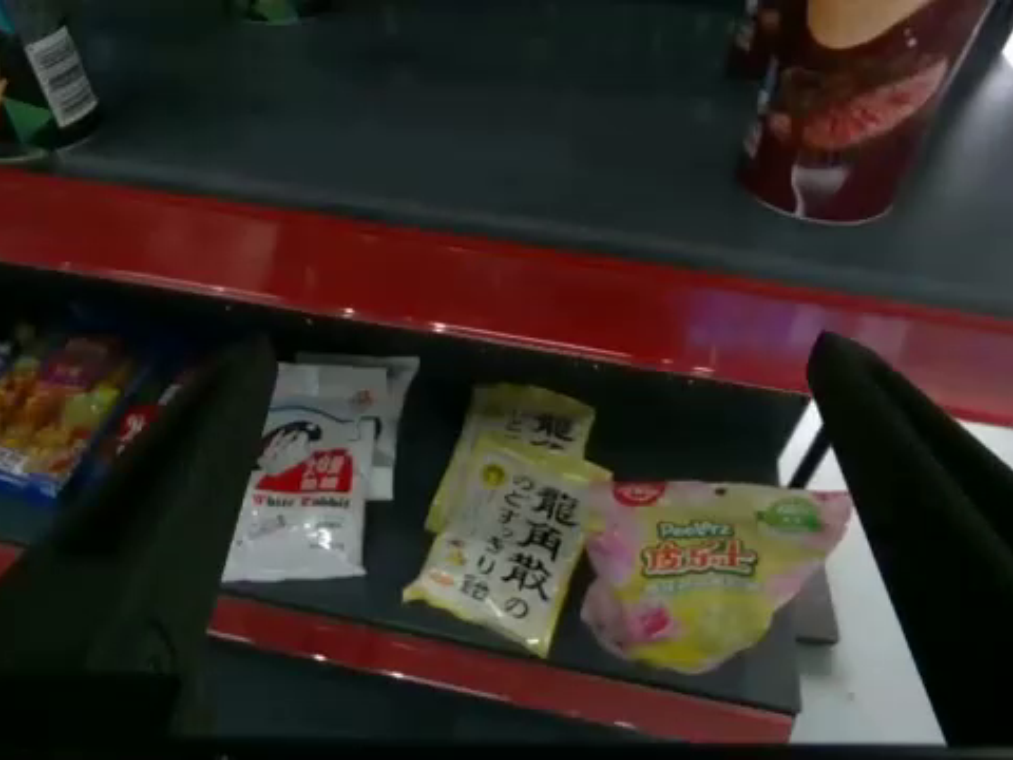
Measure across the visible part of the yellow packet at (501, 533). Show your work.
Physical size ~ 11.7 cm
Endpoints: (455, 515), (575, 563)
Apparent size = sqrt((575 - 455)**2 + (563 - 515)**2) = 129 px
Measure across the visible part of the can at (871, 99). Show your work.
Physical size ~ 6.2 cm
Endpoints: (775, 53), (927, 127)
Apparent size = sqrt((927 - 775)**2 + (127 - 53)**2) = 169 px
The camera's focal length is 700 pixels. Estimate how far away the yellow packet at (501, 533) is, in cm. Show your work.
Distance from the camera = focal length * physical size / apparent size = 700 * 11.7 / 129 = 63.5 cm
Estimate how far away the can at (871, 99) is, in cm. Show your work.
Distance from the camera = focal length * physical size / apparent size = 700 * 6.2 / 169 = 25.7 cm
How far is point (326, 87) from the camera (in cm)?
36.1
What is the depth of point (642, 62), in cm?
39.9
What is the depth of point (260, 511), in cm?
64.3
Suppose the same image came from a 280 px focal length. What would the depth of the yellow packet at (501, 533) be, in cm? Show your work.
Distance from the camera = focal length * physical size / apparent size = 280 * 11.7 / 129 = 25.4 cm
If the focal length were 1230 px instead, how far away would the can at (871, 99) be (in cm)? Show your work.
Distance from the camera = focal length * physical size / apparent size = 1230 * 6.2 / 169 = 45.1 cm
